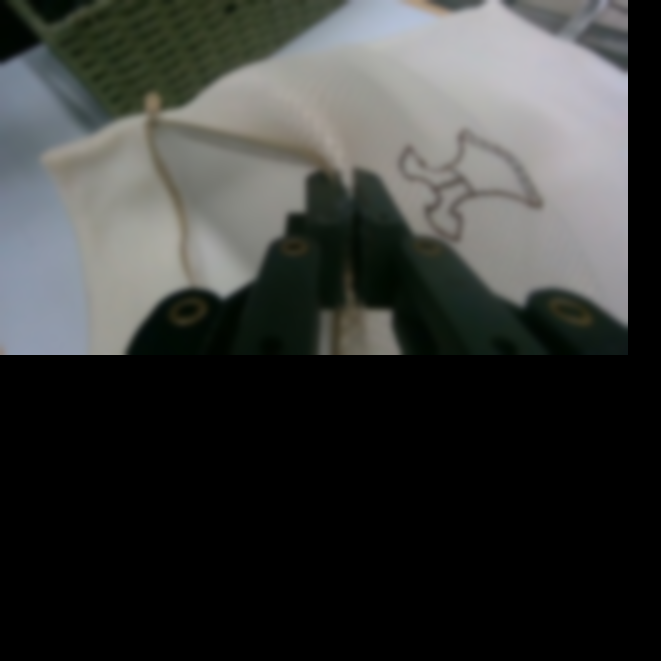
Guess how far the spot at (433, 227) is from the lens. around 0.178 m
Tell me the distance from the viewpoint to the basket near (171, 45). around 0.276 m
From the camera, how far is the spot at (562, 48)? around 0.300 m
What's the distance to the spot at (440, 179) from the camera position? around 0.192 m
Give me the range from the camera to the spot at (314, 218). around 0.083 m
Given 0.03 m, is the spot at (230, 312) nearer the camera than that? no
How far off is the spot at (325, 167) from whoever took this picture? around 0.119 m
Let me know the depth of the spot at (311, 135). around 0.126 m
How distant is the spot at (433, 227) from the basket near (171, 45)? around 0.256 m
